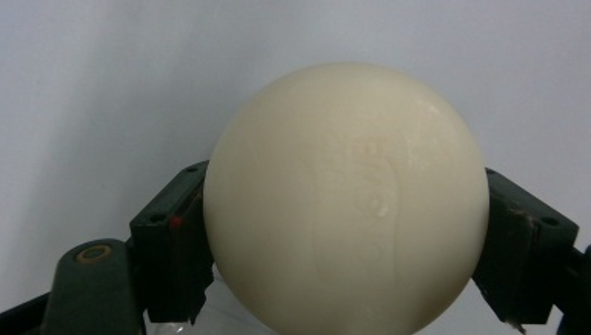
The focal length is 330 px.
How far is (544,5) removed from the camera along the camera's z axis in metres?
0.121

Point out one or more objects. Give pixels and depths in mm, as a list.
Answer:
- cream-white ball [347, 203]: 67 mm

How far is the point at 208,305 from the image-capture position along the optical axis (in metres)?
0.128

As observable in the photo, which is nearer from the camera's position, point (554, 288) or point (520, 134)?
point (554, 288)

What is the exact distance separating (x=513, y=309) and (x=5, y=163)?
0.570 feet

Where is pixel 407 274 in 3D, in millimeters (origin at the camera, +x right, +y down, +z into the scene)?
(23, 22, 69)

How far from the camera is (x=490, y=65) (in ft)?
0.398

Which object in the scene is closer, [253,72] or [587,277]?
[587,277]

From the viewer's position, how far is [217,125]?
0.126 metres

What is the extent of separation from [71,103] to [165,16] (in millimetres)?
49

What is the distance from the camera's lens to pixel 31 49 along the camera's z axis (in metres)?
0.129

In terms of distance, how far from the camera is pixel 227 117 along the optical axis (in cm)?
12.6

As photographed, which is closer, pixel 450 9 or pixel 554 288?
pixel 554 288

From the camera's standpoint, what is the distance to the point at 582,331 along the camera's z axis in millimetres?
61

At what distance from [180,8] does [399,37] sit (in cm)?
8.3

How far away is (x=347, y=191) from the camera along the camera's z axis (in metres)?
0.067

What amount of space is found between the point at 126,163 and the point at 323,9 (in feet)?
0.309

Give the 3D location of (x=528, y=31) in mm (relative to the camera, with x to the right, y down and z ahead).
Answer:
(86, -50, 121)
